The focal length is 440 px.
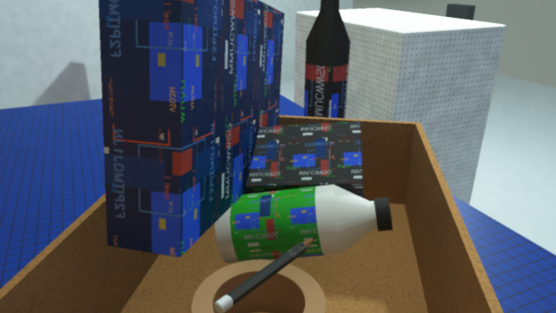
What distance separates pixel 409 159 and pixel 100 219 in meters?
0.388

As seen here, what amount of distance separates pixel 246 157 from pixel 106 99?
17.2 cm

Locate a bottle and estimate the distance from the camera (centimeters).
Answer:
[327, 54], 72.6 centimeters

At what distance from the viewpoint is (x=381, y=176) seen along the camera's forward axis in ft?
1.939

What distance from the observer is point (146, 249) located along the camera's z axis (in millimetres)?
296

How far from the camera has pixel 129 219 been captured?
0.293 m

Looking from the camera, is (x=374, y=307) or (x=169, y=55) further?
(x=374, y=307)

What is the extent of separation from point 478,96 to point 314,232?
1699 mm

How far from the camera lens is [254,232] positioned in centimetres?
39.2

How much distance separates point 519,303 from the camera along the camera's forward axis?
431 millimetres

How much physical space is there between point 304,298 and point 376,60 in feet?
4.921

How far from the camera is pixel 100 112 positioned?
0.987 m

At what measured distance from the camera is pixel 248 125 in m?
0.420

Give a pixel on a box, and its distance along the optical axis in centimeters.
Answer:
[180, 99], 26.7 centimeters

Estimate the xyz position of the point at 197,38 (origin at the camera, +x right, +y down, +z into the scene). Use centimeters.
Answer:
(-5.2, -7.6, 28.2)

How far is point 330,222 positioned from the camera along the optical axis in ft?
1.244

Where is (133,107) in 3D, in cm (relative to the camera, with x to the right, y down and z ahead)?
(-9.2, -3.1, 27.5)

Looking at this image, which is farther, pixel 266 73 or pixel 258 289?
pixel 266 73
